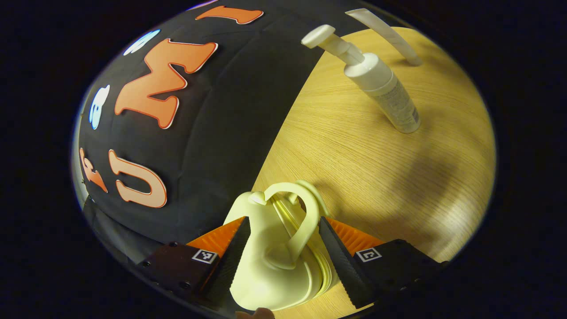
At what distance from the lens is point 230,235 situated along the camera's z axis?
0.310 ft

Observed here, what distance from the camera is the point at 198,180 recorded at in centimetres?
44.2

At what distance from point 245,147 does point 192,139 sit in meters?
0.189

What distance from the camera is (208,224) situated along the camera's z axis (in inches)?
21.21

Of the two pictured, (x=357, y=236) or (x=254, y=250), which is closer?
(x=357, y=236)

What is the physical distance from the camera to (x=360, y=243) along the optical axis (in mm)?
76

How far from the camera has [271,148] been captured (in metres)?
0.523

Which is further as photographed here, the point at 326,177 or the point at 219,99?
the point at 219,99

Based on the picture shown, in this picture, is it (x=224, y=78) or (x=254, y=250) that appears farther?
(x=224, y=78)

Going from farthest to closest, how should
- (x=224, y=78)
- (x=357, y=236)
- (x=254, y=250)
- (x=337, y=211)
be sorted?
(x=224, y=78)
(x=337, y=211)
(x=254, y=250)
(x=357, y=236)

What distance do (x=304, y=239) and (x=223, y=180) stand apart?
0.445 metres

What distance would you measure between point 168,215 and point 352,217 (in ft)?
2.156

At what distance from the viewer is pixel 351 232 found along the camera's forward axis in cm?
9.6

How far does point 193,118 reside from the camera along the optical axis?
35.7cm

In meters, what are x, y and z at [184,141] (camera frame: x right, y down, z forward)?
(-0.311, -0.073, 0.370)

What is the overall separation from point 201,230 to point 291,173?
0.558 meters

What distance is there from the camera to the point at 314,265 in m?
0.113

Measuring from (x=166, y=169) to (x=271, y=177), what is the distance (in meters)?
0.374

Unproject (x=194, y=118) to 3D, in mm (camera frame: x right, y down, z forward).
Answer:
(-273, -155, 357)

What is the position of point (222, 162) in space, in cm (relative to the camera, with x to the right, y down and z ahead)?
(-21.1, 0.3, 46.3)

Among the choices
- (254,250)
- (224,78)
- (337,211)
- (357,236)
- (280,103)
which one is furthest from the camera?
(280,103)

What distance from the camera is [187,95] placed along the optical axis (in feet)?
1.017

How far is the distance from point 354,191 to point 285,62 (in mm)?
451
